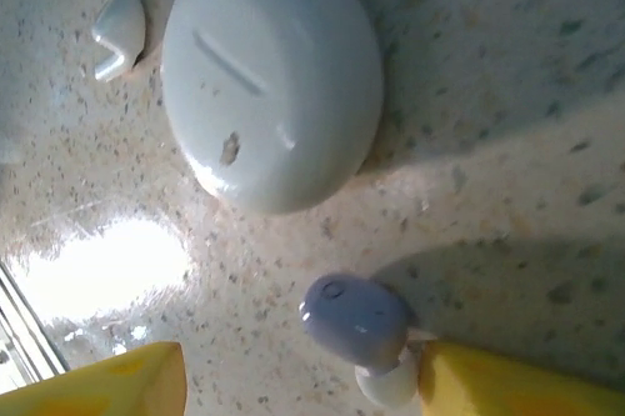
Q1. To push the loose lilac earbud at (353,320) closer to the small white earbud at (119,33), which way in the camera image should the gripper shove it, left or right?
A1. left

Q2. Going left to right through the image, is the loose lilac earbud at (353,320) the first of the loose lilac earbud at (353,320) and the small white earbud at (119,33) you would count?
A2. no

